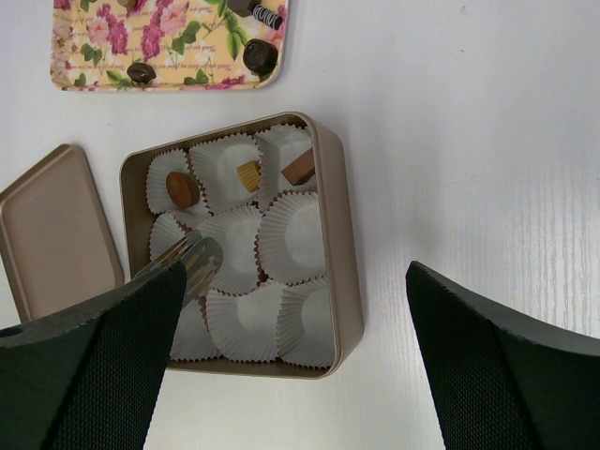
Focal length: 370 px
Q1. The flowered tray seen at (192,41) lands on which side, left or right, if the image is flipped side-to-side? Format: JSON
A1. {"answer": "right"}

Q2. Would a gripper nudging the flowered tray seen at (192,41) straight to the image's closest side edge push it left or right? Format: JSON
A2. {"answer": "left"}

